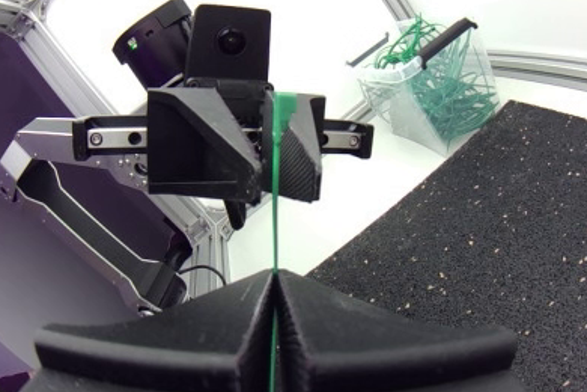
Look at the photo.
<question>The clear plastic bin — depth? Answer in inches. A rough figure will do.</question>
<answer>The depth is 18 in.</answer>
